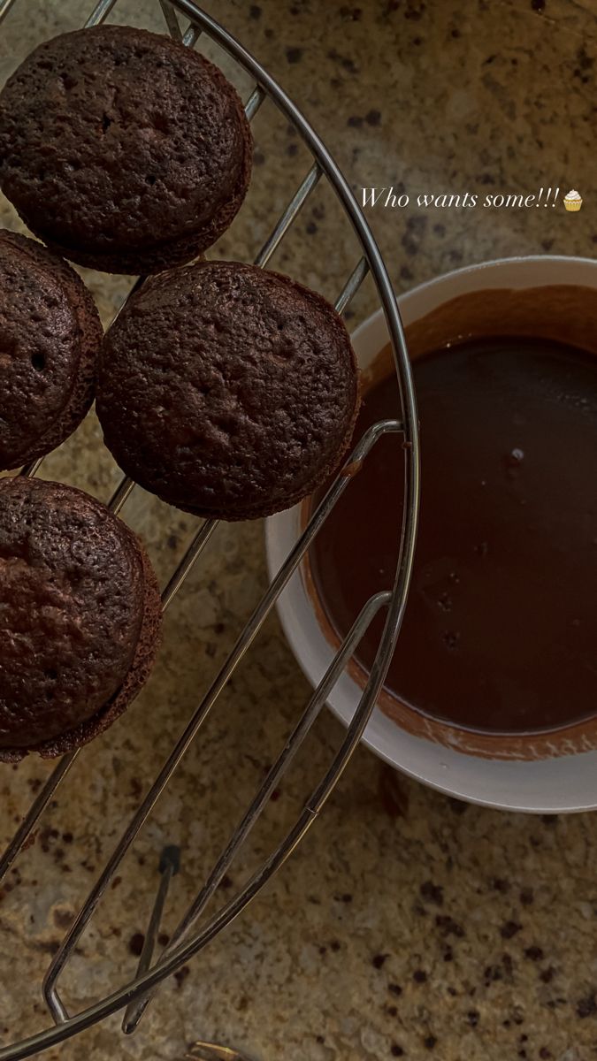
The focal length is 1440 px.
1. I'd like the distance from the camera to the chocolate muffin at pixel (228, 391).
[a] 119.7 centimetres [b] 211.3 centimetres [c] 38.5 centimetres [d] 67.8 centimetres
c
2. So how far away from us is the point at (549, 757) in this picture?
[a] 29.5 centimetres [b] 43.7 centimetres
b
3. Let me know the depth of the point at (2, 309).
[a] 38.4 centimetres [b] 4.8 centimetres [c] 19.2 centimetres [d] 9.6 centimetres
a
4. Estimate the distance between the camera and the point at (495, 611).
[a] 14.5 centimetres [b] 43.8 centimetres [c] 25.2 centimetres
b
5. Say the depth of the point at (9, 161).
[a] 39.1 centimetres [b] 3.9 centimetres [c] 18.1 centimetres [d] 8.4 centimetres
a
